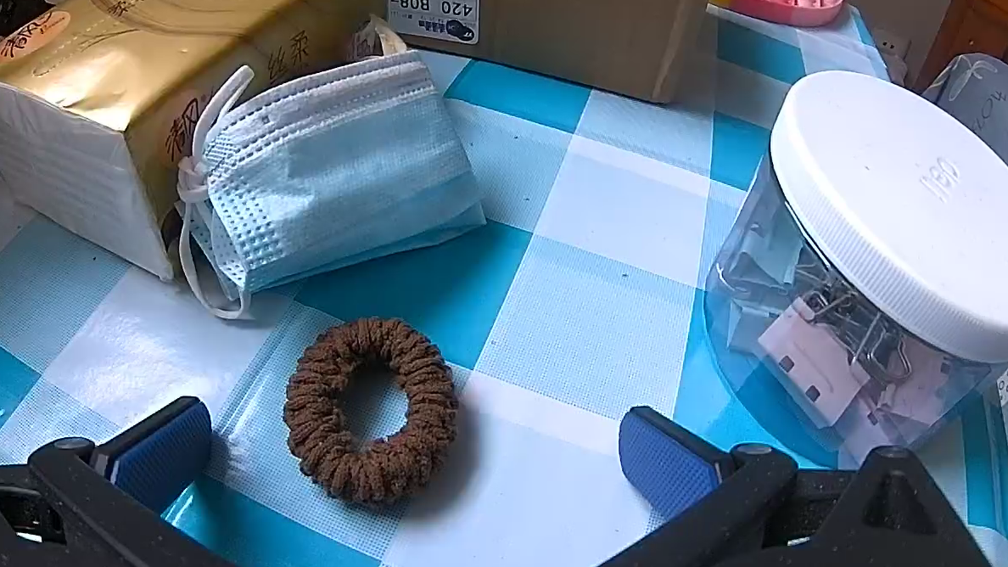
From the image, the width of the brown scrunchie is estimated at 4.0 cm.
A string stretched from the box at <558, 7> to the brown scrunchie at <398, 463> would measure 19.0 cm.
